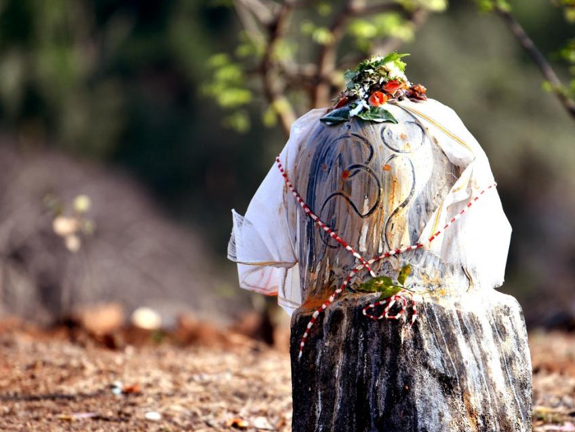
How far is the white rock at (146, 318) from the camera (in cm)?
2090.6
